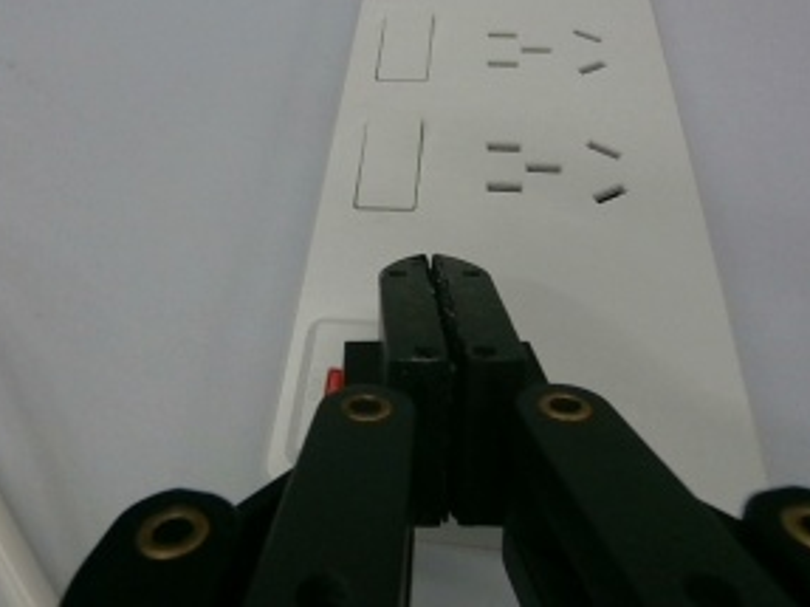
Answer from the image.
The switch at <393, 142> measures 0.5 inches across.
The distance from the white power strip at <509, 162> to the switch at <393, 142> is 1.1 inches.
